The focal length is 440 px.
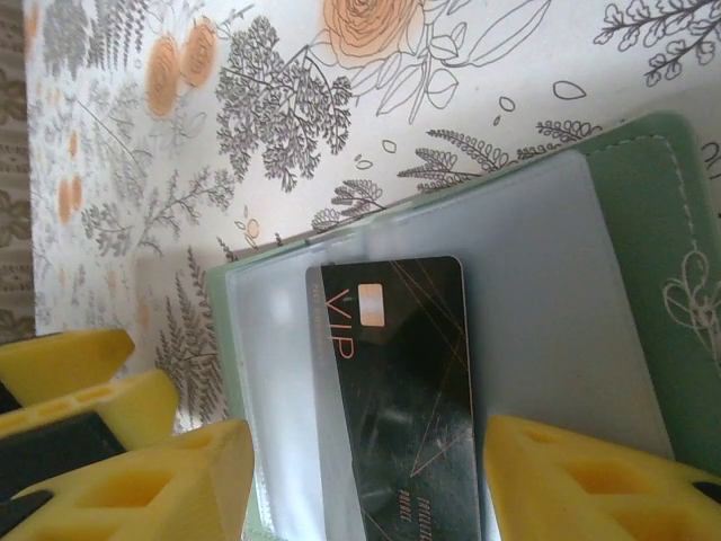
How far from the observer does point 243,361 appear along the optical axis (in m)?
0.17

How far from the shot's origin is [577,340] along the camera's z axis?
8.6cm

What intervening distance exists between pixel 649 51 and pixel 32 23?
554 millimetres

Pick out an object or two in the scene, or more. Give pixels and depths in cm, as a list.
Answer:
- card holder (631, 214): 8.0 cm

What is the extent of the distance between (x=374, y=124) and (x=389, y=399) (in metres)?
0.08

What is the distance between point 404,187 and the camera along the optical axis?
11.8cm

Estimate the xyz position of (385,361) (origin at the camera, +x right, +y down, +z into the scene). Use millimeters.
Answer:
(6, 24, 115)

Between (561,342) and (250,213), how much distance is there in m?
0.12

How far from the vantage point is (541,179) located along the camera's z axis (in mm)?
90

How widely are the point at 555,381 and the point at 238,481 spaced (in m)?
0.07

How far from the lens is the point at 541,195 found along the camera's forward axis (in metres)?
0.09

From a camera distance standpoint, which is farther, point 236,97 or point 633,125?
point 236,97

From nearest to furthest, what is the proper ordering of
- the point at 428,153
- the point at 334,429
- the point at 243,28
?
1. the point at 428,153
2. the point at 334,429
3. the point at 243,28

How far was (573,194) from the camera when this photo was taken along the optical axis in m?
0.09

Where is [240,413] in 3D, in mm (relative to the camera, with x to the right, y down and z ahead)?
(-49, 57, 175)

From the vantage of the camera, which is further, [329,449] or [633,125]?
[329,449]

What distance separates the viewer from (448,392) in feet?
0.34

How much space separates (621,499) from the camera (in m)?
0.06
